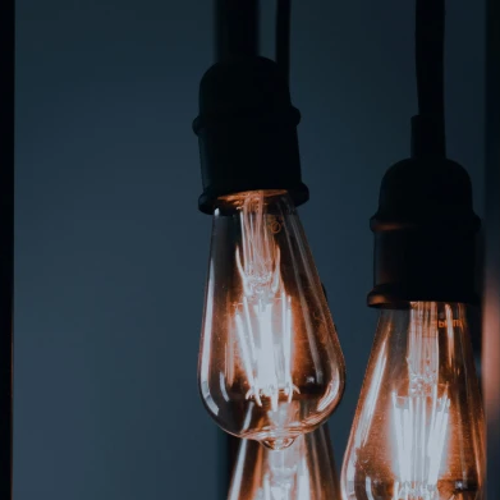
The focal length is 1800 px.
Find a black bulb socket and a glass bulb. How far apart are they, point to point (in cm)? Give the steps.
Black bulb socket: at (423, 229), depth: about 80.0 cm
Glass bulb: at (266, 324), depth: about 80.2 cm
Offset in the image plane: about 8.2 cm
Depth offset = 80.2 - 80.0 = 0.2 cm
Distance = sqrt(offset in the image plane^2 + depth offset^2) = sqrt(8.2^2 + 0.2^2) = 8.2 cm
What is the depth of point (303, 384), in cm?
78.7
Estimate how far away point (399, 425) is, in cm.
82.8
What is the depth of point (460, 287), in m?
0.806
